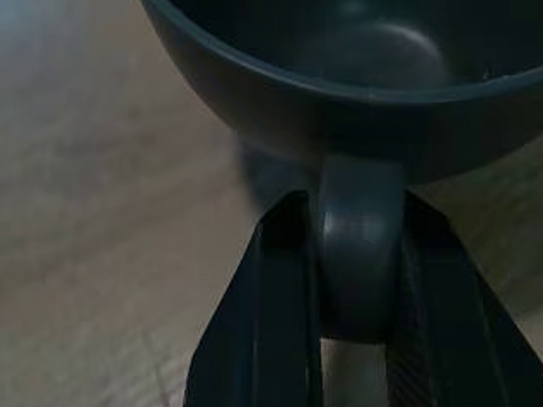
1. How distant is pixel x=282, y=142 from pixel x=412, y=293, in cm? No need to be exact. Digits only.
4
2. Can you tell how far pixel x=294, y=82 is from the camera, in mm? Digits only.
89
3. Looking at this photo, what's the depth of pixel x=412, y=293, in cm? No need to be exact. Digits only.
8
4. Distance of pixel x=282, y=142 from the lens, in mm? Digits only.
107
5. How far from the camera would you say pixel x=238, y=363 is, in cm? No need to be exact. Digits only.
7
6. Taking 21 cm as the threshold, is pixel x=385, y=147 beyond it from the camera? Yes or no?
no
